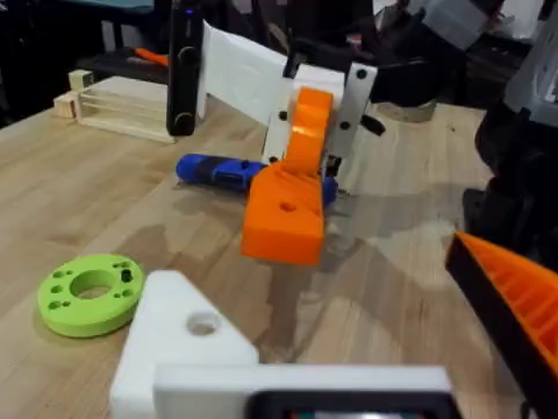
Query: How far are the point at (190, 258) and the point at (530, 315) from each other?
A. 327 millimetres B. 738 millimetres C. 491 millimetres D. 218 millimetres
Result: A.
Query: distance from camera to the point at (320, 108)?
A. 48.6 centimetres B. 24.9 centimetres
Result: B.
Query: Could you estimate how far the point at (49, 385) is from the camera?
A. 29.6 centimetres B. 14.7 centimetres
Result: A.
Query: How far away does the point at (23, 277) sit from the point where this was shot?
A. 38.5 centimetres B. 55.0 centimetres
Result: A.
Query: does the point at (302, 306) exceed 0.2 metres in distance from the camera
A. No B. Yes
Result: B.
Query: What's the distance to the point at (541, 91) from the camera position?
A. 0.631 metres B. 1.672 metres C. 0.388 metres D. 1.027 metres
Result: C.
